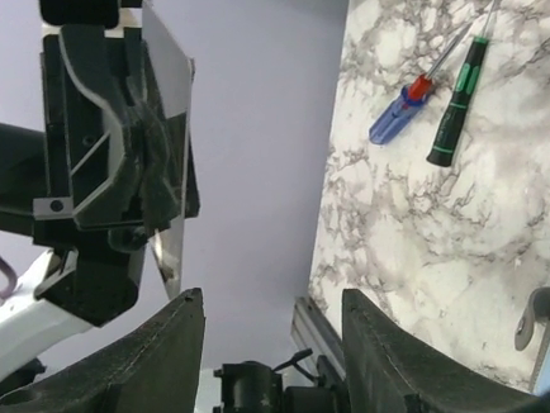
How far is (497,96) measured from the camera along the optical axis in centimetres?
34.5

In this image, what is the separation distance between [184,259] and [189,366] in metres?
0.704

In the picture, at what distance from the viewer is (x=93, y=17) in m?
0.284

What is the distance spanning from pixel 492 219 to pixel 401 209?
0.151 meters

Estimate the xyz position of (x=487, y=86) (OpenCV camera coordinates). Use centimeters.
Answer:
(15.4, -8.7, 36.0)

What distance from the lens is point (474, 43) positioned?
0.368 m

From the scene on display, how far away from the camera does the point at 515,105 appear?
1.065 feet

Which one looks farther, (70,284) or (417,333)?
(417,333)

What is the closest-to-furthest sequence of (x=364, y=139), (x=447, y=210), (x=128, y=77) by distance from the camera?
(x=128, y=77) → (x=447, y=210) → (x=364, y=139)

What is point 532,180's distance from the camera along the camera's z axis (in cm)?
29.8

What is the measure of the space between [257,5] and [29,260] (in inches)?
20.24

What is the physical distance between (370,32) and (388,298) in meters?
0.342

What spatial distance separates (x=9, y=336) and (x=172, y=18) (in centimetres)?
52.9

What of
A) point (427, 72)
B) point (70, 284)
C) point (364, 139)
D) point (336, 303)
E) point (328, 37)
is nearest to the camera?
point (70, 284)

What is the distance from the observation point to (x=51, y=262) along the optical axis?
382 mm

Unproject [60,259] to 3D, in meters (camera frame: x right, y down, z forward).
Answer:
(-0.161, 0.040, 0.375)

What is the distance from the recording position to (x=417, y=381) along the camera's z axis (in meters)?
0.076

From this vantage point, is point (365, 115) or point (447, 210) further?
point (365, 115)

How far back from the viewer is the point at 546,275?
27.5 cm

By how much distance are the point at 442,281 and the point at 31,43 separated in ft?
2.162

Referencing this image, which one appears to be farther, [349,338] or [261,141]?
[261,141]

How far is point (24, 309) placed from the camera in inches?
14.96

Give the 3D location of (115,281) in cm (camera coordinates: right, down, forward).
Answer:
(-11.4, 5.4, 35.7)
